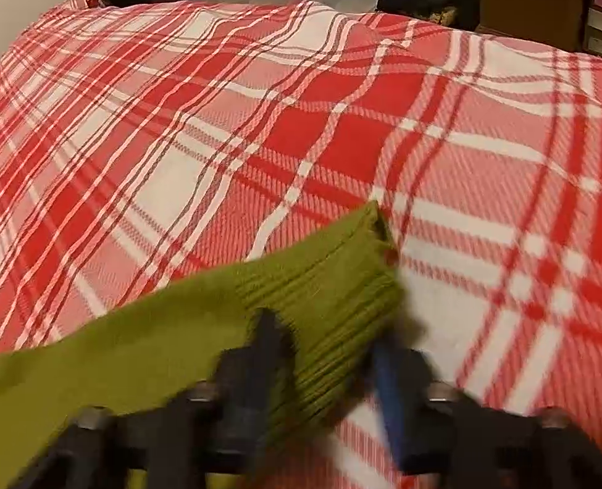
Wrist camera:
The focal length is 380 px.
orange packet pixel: orange packet not found
